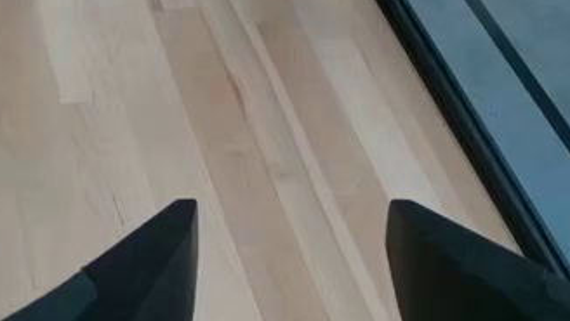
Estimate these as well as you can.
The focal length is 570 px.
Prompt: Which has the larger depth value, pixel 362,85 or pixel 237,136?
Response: Pixel 362,85.

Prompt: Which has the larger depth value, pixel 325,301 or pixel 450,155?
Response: Pixel 450,155.

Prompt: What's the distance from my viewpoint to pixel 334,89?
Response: 52.0 cm.

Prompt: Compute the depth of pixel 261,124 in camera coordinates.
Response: 47.6 cm.

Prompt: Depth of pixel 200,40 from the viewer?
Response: 49.6 cm.

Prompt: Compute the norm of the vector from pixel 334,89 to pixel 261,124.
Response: 8.6 cm.

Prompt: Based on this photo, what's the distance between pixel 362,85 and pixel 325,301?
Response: 21.1 cm.

